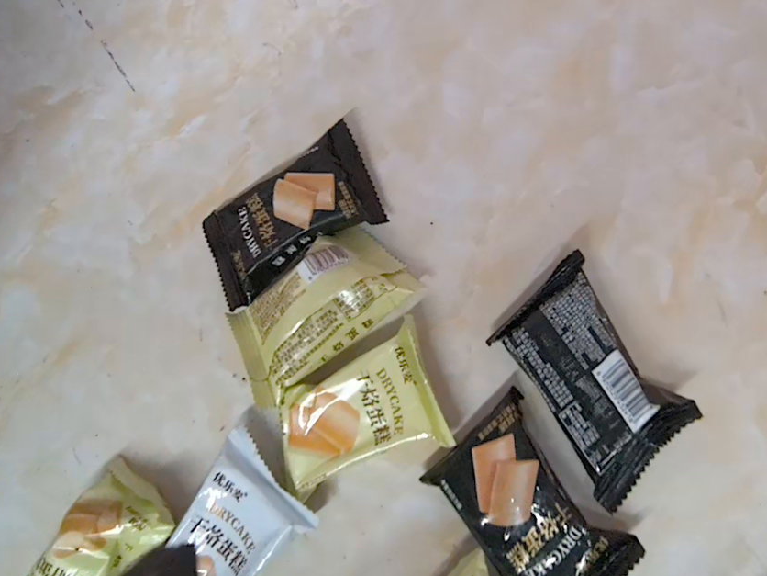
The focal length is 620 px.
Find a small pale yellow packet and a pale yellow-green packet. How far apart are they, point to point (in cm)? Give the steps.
Small pale yellow packet: at (116, 527), depth ≈ 26.8 cm
Pale yellow-green packet: at (348, 286), depth ≈ 27.1 cm
Offset across the image ≈ 14.0 cm
Depth offset = 27.1 - 26.8 = 0.3 cm
Distance = √(offset across the image² + depth offset²) = √(14.0² + 0.3²) = 14.0 cm
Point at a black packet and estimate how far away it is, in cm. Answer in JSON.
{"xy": [616, 416], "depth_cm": 24.1}
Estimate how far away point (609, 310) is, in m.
0.272
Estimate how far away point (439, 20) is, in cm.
32.7
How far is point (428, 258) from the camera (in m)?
0.296
